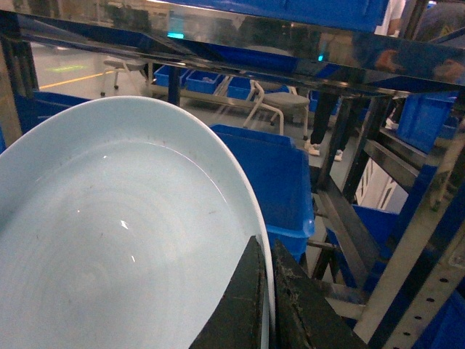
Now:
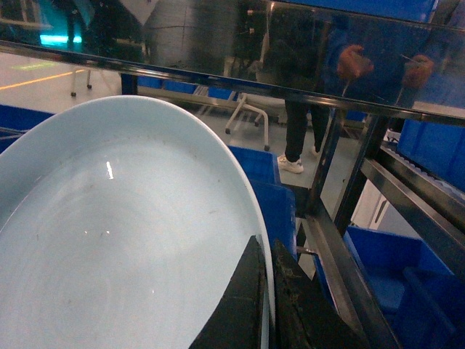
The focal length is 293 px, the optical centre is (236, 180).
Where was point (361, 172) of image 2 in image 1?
[364, 151]
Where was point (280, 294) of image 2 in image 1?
on the gripper
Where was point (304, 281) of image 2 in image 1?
on the gripper
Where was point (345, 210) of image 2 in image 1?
[351, 186]
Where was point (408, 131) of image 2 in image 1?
[405, 119]
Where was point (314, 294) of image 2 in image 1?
on the gripper
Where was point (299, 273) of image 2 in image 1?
on the gripper
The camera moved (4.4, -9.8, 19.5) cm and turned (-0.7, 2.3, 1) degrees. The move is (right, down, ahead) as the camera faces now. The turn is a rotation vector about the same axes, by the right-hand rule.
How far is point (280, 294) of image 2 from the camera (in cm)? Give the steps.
Same point in image 1: it moves with the camera, so can't triangulate
Depth by eye ≈ 7.7 cm
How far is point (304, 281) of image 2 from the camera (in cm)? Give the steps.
Same point in image 1: it moves with the camera, so can't triangulate
Depth by eye ≈ 7.7 cm
